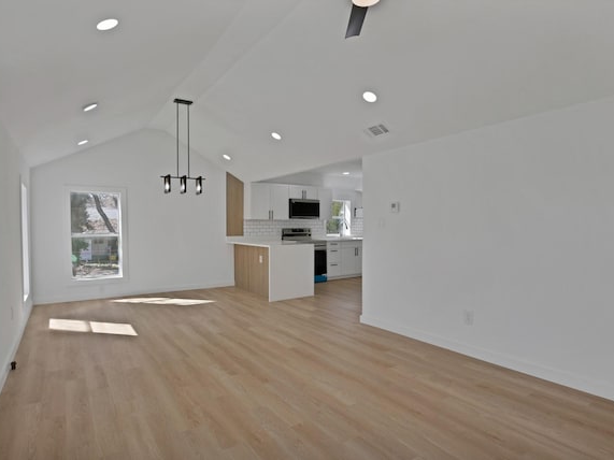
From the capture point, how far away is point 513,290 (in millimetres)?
3490

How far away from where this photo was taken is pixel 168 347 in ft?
13.1

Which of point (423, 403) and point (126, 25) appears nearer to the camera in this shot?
point (126, 25)

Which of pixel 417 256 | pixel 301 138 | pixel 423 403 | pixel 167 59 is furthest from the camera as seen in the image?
pixel 301 138

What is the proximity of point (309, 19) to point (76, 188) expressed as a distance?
506cm

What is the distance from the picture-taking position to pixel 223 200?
7.68m

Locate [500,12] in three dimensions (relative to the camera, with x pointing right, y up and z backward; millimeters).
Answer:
(1199, 1352, -2425)

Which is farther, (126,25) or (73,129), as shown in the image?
(73,129)

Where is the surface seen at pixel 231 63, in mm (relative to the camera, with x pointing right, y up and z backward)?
(-788, 1734, -3984)

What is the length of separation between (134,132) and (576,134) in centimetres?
642

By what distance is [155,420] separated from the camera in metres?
2.51

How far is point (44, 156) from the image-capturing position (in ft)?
17.4

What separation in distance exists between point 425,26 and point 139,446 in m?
3.27

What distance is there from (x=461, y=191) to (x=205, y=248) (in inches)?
201

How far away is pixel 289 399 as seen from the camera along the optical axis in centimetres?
285

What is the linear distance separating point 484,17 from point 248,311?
14.8ft

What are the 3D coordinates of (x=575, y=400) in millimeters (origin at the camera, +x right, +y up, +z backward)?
(1969, -1250, -2885)

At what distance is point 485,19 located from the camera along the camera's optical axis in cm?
251

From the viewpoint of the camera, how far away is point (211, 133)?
20.5 feet

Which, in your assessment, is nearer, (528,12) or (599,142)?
(528,12)

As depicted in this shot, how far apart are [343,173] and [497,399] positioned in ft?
19.8

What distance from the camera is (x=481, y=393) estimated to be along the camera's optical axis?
9.74ft

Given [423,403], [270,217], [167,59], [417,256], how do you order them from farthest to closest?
1. [270,217]
2. [417,256]
3. [167,59]
4. [423,403]
